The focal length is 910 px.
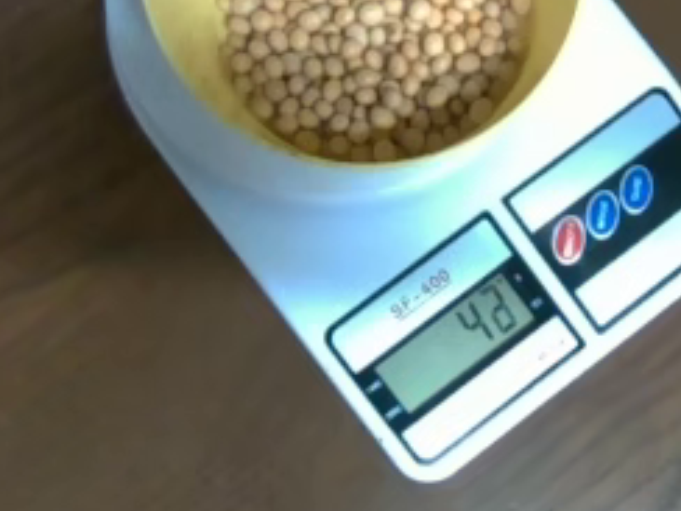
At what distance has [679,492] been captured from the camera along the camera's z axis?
0.967 feet

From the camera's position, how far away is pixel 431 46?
0.912 feet

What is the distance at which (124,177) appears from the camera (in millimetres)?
332

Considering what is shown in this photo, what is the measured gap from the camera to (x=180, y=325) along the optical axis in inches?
12.60

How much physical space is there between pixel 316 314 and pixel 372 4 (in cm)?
9.7

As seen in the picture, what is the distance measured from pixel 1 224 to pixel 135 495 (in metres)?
0.104

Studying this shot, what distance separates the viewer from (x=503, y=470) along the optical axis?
301 mm

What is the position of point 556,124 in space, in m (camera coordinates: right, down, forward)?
(0.072, -0.043, 0.299)

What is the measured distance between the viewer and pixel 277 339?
0.317 meters

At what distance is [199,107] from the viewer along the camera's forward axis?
25.7 cm

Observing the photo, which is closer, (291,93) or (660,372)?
(291,93)

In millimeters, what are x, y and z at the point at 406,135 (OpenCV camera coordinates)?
(20, -35, 274)

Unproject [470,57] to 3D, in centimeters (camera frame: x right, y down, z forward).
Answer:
(4.0, -6.0, 27.7)

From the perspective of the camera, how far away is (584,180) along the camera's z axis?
29.7cm

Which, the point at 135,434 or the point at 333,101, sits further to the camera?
the point at 135,434

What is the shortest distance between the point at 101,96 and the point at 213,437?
126 mm

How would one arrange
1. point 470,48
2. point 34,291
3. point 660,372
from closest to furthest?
point 470,48 → point 660,372 → point 34,291

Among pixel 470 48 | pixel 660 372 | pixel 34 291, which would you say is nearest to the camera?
pixel 470 48

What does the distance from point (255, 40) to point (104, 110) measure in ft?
0.251

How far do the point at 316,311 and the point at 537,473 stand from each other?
0.093 meters

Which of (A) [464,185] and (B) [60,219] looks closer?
(A) [464,185]

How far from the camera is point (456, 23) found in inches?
11.05

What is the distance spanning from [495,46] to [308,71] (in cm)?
5.7
